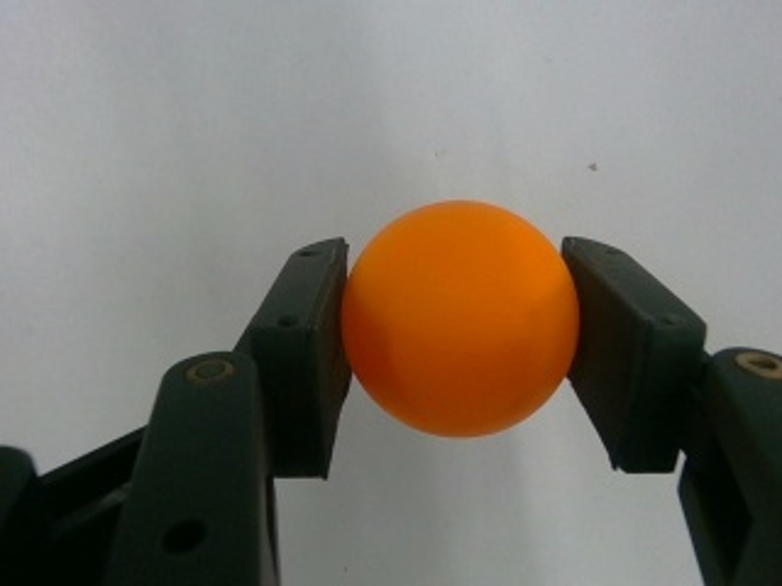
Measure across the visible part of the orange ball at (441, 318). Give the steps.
Real size ≈ 3.9 cm
Endpoints: (343, 318), (577, 318)
Size in pixels = 577 - 343 = 234 px
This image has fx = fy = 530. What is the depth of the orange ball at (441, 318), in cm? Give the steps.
Distance = focal length · real size / size in pixels = 530 · 3.9 / 234 = 8.8 cm
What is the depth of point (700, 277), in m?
0.16
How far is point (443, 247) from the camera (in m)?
0.08
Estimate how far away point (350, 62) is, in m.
0.16
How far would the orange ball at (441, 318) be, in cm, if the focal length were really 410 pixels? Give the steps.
Distance = focal length · real size / size in pixels = 410 · 3.9 / 234 = 6.8 cm
